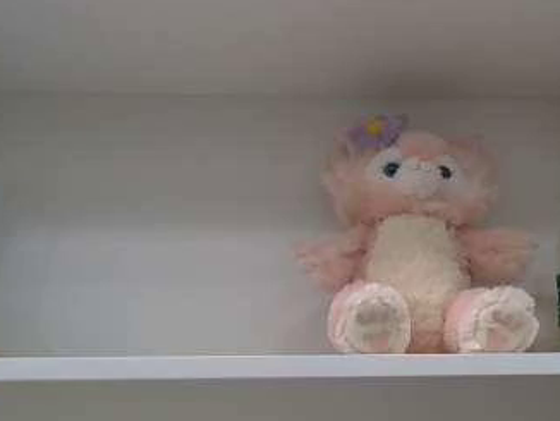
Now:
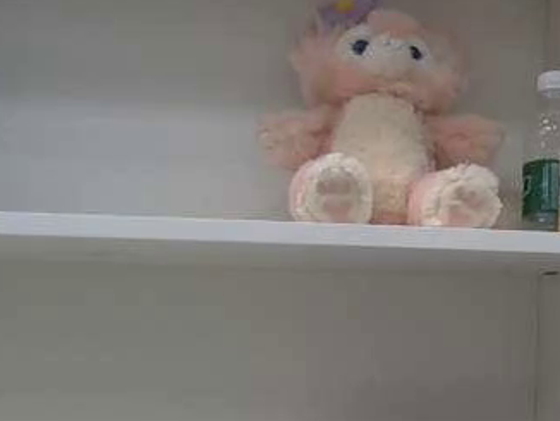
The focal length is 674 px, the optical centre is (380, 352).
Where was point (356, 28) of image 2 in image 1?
[387, 151]
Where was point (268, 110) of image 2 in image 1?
[303, 227]
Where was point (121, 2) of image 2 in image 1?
[160, 133]
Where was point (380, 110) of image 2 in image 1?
[413, 230]
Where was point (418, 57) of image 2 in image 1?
[448, 176]
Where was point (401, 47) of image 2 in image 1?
[431, 169]
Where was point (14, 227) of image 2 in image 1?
[64, 372]
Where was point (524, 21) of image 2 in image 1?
[549, 128]
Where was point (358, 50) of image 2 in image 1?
[389, 173]
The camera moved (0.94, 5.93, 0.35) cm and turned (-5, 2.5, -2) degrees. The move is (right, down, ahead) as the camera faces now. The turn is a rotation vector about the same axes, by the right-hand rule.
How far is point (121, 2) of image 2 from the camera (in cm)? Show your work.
In image 1: (160, 133)
Lens distortion: too large to triangulate
Depth by eye ≈ 75.2 cm
